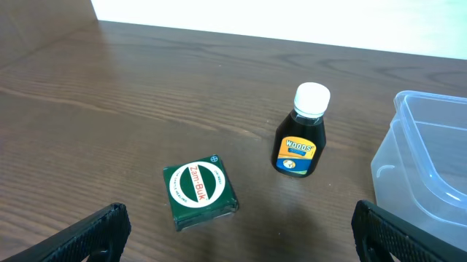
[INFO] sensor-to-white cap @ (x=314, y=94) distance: 0.215 metres
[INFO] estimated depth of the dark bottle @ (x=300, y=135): 0.238 metres
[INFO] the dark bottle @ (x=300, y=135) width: 0.046 metres
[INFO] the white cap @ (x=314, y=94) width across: 0.029 metres
